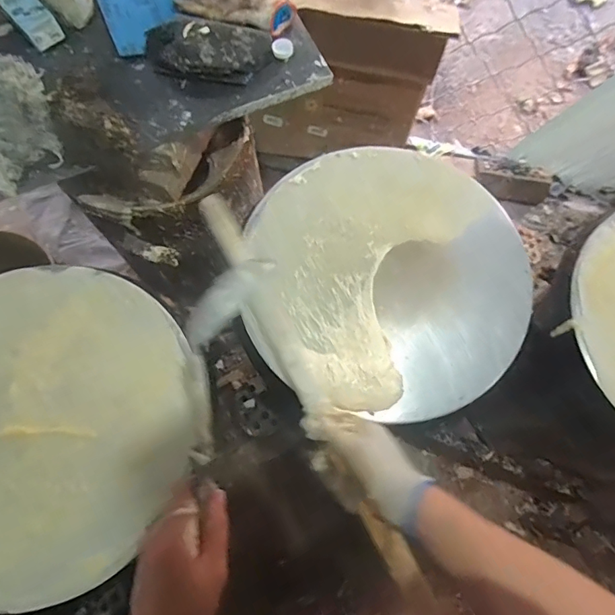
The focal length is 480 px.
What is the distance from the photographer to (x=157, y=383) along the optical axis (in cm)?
57.8

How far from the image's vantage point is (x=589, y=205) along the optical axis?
5.153 ft

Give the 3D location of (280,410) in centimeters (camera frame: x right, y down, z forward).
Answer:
(-4.6, 17.3, 80.0)

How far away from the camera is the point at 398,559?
51.5 cm

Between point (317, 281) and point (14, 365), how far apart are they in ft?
1.267

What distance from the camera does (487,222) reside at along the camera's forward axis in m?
0.662

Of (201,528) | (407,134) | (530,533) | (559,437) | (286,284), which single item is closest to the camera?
(201,528)

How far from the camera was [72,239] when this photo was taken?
4.840 feet

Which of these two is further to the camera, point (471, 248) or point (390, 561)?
point (471, 248)

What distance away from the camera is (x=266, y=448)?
1316 mm

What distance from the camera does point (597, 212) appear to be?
1.553 metres

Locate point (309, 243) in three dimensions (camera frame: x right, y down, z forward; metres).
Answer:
(0.002, -0.086, 0.645)

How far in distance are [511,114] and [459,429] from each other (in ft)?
4.081

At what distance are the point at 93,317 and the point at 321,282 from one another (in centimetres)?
29.3

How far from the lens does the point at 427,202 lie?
0.665 m

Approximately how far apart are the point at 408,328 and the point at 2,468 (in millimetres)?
510

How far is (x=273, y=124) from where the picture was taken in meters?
1.634

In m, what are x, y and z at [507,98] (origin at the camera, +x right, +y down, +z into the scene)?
(0.752, -0.785, 1.799)

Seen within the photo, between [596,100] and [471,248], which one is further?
[596,100]

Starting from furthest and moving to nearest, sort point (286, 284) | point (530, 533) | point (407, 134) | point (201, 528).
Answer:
point (407, 134) → point (530, 533) → point (286, 284) → point (201, 528)

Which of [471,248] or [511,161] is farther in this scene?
[511,161]

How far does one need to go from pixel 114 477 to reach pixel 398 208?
1.605 feet

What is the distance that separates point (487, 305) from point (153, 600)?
1.631 ft
